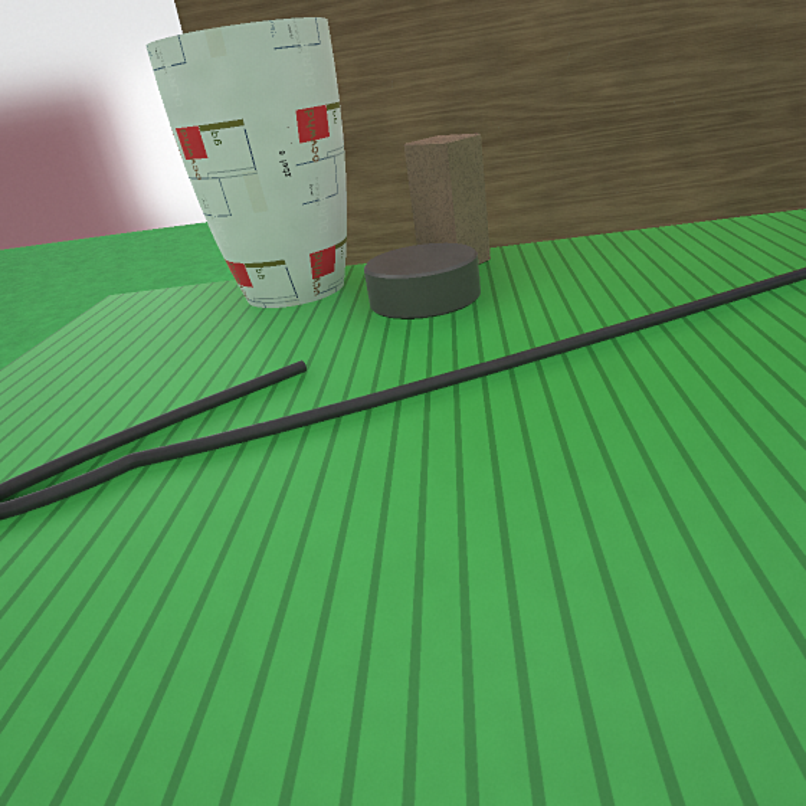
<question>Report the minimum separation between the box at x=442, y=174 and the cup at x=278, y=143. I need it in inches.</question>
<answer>1.4</answer>
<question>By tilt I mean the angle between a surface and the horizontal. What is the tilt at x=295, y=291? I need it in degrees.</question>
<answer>76</answer>
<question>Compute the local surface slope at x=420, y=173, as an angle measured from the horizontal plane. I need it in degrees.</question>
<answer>90</answer>
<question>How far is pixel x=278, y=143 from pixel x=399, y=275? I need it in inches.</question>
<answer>3.6</answer>
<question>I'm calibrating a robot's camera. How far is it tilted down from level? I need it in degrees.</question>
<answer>27</answer>
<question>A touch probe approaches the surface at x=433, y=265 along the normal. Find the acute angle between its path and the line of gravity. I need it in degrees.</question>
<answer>2</answer>
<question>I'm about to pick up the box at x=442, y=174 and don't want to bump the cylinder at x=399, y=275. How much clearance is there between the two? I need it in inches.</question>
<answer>0.6</answer>
